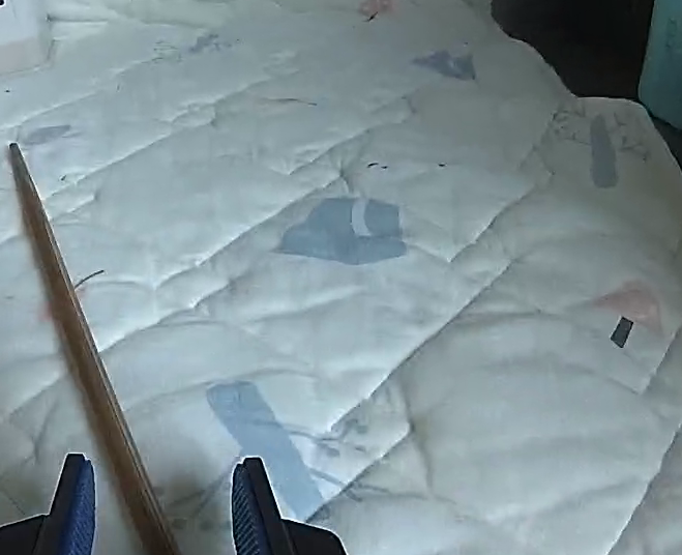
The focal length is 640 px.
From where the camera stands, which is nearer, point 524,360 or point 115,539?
point 115,539

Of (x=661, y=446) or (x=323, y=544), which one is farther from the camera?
(x=661, y=446)

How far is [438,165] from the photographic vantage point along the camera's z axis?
0.838 ft

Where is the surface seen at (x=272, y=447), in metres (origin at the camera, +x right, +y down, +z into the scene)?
(-0.016, 0.041, 0.150)

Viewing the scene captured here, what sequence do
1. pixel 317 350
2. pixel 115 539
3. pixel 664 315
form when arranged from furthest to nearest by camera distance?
1. pixel 664 315
2. pixel 317 350
3. pixel 115 539

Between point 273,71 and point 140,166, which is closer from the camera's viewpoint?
point 140,166

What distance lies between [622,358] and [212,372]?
0.123 m

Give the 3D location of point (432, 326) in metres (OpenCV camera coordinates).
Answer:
(0.027, 0.014, 0.186)

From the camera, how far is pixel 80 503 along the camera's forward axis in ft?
0.311

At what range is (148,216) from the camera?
222 millimetres

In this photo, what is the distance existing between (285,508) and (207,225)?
0.114m

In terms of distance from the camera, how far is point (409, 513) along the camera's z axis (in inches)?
5.47

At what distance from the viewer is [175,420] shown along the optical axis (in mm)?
153

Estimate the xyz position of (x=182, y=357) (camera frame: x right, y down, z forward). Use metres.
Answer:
(-0.043, 0.022, 0.170)

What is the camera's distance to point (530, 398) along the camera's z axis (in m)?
0.168

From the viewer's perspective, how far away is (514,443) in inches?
6.14

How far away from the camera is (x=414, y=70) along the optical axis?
342 mm

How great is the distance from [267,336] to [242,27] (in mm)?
282

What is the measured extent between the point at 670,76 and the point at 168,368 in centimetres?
33.9

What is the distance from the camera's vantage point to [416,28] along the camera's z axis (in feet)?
1.323

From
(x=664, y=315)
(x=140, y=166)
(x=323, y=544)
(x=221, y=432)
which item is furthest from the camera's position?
(x=140, y=166)

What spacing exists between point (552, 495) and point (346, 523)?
5.2 cm

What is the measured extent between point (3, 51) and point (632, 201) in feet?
1.140
